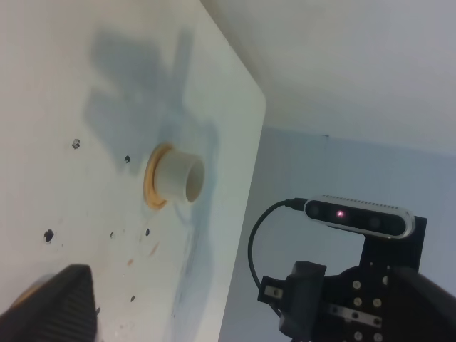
Q1. left or right of the jaws: the teacup near <179, 179>
Reply in plain English.
A1. Left, as far as I can tell.

Q2. What's the remaining forward stroke to the teacup near <179, 179>? [m] A rough figure will do. Reply in plain English.
A2. Around 0.30 m forward.

